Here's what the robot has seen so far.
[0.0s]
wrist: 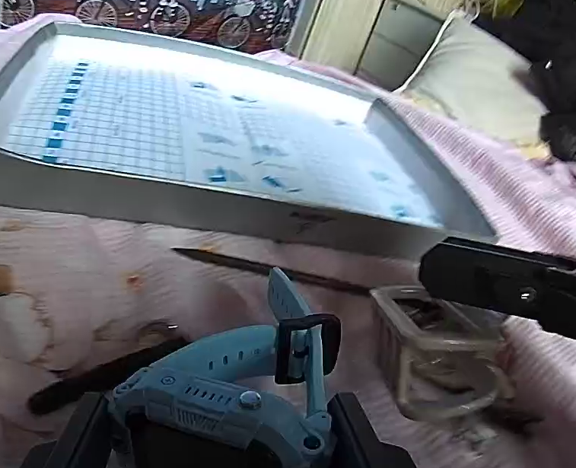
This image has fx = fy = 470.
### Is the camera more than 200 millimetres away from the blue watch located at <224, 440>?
nope

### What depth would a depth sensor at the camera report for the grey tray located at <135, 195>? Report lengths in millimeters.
221

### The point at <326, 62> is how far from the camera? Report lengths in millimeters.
1358

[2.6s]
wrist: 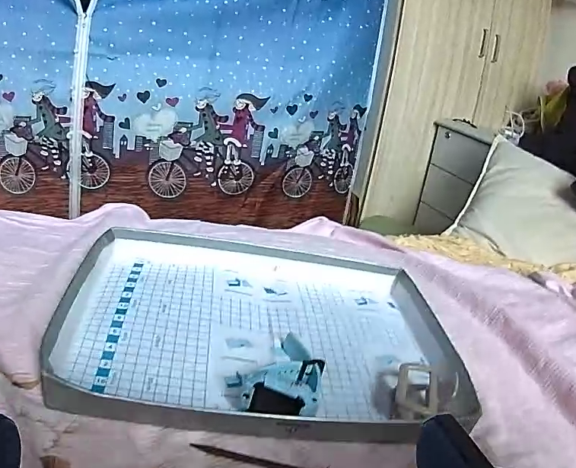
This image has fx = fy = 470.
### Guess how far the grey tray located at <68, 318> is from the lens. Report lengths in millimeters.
354

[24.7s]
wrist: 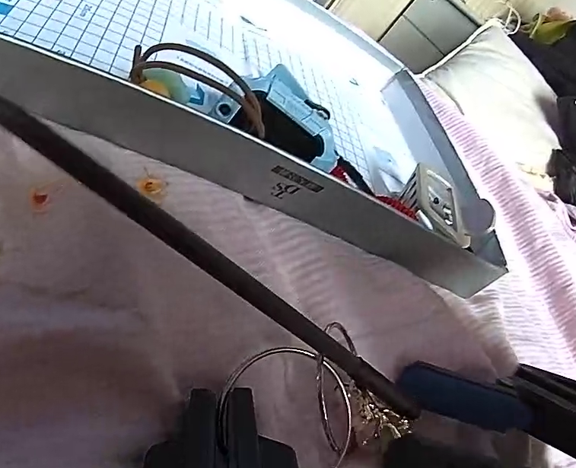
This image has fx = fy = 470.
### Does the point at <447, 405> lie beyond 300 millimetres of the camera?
nope

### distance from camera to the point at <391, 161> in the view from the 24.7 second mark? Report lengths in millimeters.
324

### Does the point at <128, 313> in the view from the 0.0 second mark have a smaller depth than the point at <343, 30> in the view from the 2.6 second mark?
yep

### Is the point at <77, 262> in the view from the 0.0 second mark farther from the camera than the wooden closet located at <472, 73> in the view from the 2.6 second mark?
nope

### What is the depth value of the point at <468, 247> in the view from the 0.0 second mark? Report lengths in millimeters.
148

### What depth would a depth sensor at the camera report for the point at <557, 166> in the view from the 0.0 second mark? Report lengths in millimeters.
729

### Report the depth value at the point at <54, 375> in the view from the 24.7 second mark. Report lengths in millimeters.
96

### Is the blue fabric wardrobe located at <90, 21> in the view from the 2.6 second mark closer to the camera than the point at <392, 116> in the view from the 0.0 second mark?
nope

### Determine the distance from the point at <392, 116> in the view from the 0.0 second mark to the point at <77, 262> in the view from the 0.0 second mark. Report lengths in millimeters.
367

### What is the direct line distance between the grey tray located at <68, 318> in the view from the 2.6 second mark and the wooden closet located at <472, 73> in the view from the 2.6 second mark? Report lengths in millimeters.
1410

